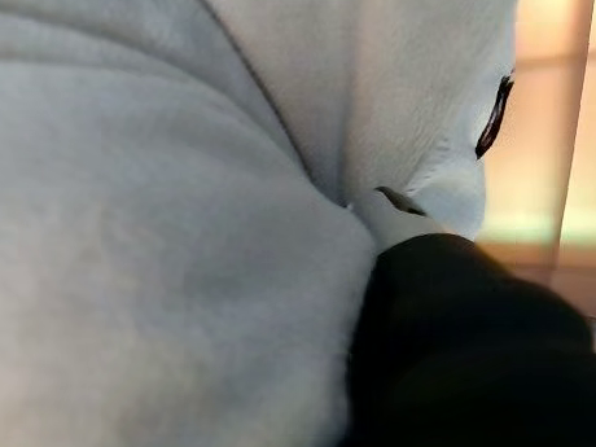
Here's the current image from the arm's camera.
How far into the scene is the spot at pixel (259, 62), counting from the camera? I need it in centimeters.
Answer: Looks like 8.6 centimeters.
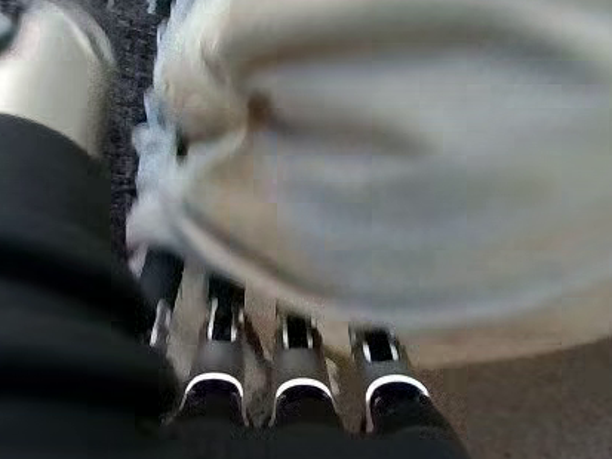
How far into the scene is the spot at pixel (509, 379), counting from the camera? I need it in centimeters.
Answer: Looks like 43.6 centimeters.
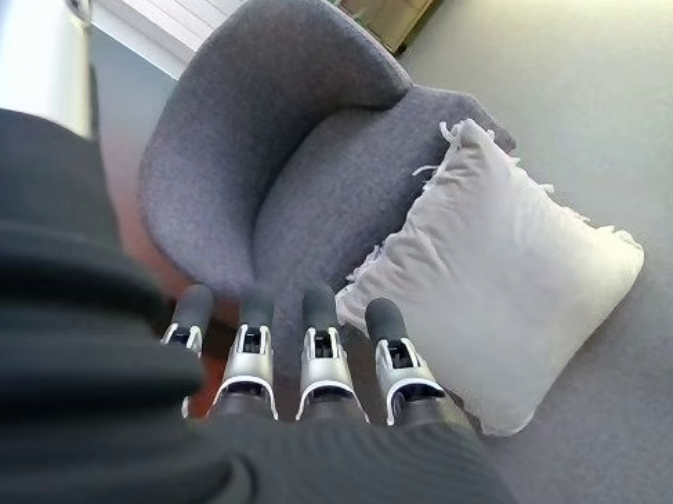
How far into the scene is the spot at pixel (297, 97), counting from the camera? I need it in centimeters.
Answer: Looks like 117.3 centimeters.
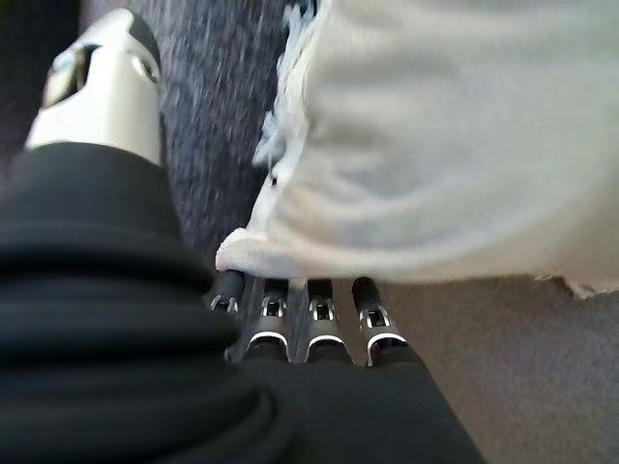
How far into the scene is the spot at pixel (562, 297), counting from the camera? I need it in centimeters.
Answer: Looks like 34.2 centimeters.
